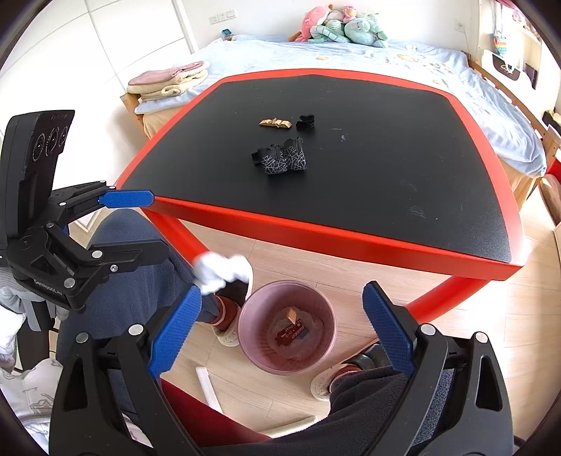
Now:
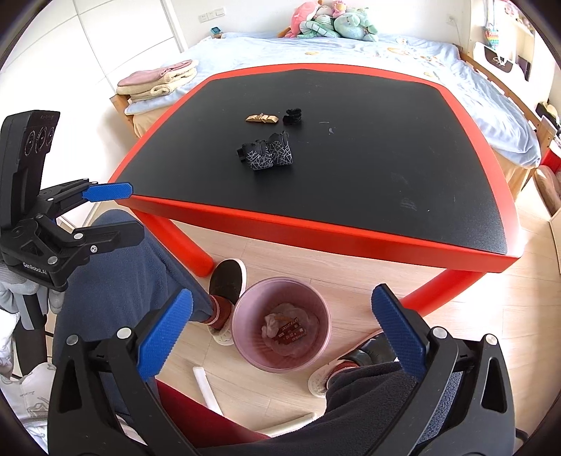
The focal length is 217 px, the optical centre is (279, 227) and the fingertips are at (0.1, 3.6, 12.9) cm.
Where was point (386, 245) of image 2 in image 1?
[393, 251]
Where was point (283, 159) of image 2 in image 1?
[297, 165]
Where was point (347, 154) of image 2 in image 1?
[359, 161]
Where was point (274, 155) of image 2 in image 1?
[288, 160]
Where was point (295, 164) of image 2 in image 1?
[308, 169]
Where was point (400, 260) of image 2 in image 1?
[406, 266]
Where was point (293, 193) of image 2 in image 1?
[305, 198]
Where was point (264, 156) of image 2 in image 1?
[278, 161]
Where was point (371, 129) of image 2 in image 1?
[382, 137]
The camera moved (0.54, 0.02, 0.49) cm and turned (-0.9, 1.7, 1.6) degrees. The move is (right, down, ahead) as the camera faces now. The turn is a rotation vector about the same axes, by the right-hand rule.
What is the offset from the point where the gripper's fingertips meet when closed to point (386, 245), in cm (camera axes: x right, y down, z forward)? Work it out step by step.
In image 1: (393, 251)
Lens distortion: too large to triangulate
Estimated depth ≈ 19.4 cm
Right of the camera ≈ 10.4 cm
Down from the camera ≈ 1.8 cm
From the fingertips = (right, down, depth) - fingertips = (10.4, 1.8, 19.4) - (0.1, 3.6, 12.9) = (10.3, -1.8, 6.5) cm
Would the fingertips close on that exact spot? no
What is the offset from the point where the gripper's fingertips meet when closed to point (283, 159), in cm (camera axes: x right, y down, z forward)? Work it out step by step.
In image 1: (297, 165)
Lens distortion: small
Without the rotation = (297, 165) rotated by (0.9, -1.7, -1.6) degrees = (289, 161)
Shift in x = 289 - 283 = 6 px, too small to triangulate
Estimated depth ≈ 24.8 cm
Right of the camera ≈ 0.5 cm
Down from the camera ≈ -8.0 cm
From the fingertips = (right, down, depth) - fingertips = (0.5, -8.0, 24.8) - (0.1, 3.6, 12.9) = (0.4, -11.6, 11.9) cm
Would the fingertips close on that exact spot? no
